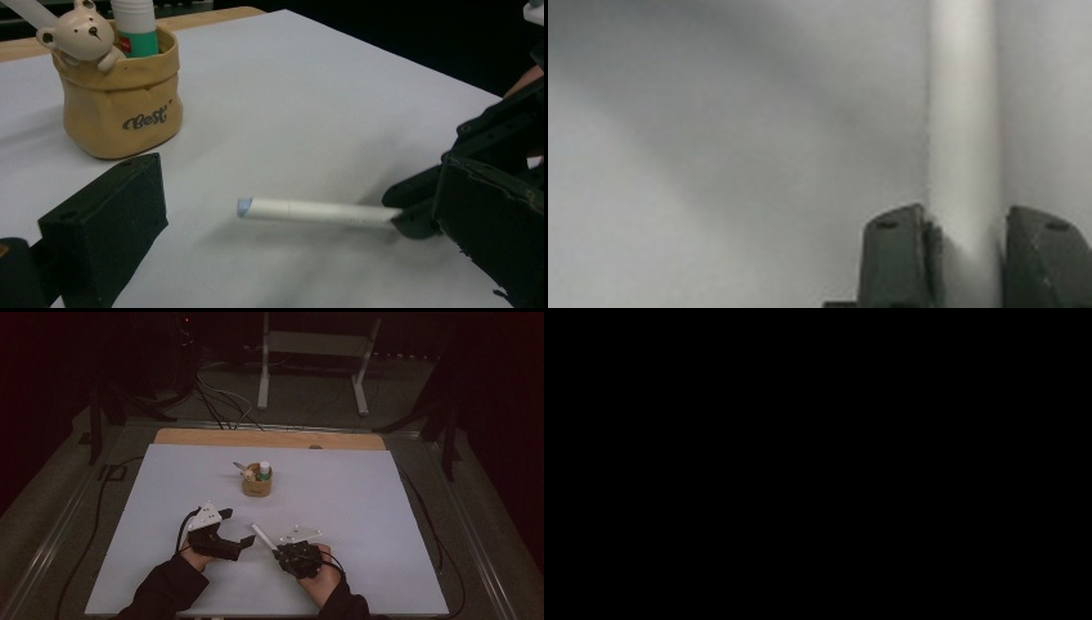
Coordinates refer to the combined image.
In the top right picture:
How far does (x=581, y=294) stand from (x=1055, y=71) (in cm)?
11.6

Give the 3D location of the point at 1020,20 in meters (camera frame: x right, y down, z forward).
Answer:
(0.049, -0.032, 0.168)

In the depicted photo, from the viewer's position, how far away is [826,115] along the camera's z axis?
6.37 inches

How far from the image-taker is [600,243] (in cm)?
15.4

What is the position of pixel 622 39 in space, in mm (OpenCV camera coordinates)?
(-48, -28, 183)

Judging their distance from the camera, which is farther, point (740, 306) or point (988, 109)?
point (740, 306)

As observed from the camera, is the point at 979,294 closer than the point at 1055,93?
Yes

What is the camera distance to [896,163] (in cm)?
15.2

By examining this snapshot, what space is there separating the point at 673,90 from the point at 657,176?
0.077 feet

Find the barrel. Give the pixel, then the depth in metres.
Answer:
(963,169), 0.092 metres

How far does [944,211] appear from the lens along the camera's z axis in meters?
0.091

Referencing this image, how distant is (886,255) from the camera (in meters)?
0.084

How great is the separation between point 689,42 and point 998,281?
0.375ft

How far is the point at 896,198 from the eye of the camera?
14.8 centimetres

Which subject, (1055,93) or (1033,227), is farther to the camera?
(1055,93)

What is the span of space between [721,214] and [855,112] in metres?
0.038

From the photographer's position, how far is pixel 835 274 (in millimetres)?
141

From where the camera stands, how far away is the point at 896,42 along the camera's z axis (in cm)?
17.0
